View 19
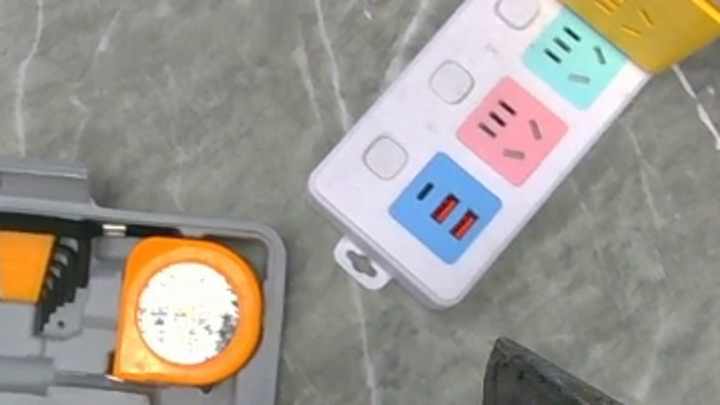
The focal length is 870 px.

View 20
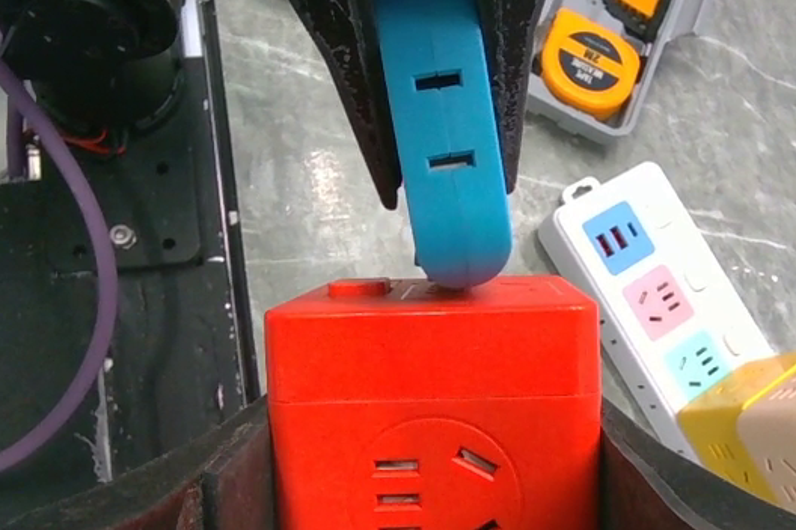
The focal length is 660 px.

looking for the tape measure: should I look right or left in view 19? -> Left.
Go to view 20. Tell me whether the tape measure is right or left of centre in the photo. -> Right.
